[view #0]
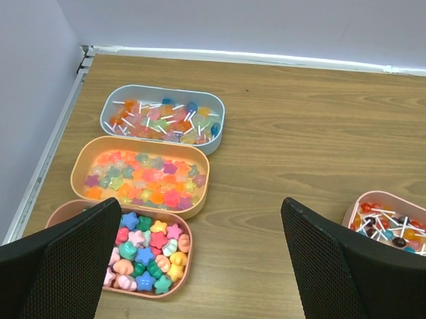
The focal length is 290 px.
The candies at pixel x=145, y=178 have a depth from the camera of 0.419 m.
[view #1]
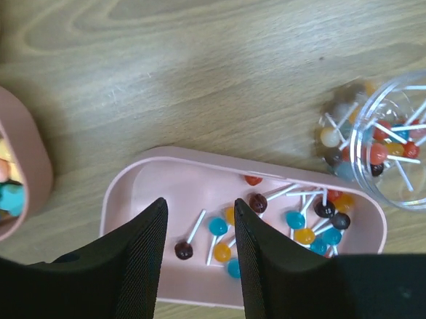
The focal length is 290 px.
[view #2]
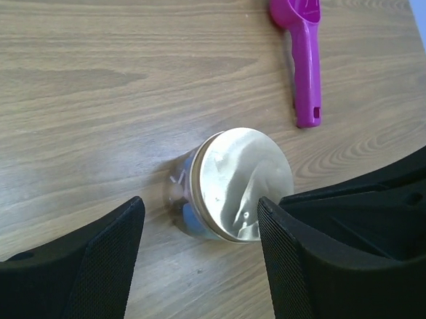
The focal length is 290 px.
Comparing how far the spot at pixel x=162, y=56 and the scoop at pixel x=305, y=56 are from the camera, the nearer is the spot at pixel x=162, y=56.
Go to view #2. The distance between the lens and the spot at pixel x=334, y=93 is 0.381 m.
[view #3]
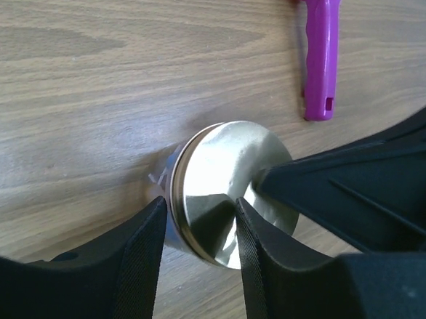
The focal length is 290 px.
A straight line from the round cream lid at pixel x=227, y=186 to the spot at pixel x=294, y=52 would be 0.198 m long.
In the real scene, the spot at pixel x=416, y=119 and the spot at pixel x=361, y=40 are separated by 0.269 m, point to point.
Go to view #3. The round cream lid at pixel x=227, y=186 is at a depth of 0.151 m.
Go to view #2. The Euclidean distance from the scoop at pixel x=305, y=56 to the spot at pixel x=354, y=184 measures 0.188 m.
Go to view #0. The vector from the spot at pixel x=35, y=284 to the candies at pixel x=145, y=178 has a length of 0.345 m.
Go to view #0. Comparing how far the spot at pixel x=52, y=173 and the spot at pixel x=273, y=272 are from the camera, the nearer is the spot at pixel x=273, y=272.
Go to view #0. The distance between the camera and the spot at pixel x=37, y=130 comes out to 0.488 m.
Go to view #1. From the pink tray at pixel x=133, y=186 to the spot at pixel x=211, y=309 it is 0.132 m.
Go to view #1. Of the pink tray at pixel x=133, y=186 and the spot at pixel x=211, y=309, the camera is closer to the pink tray at pixel x=133, y=186.
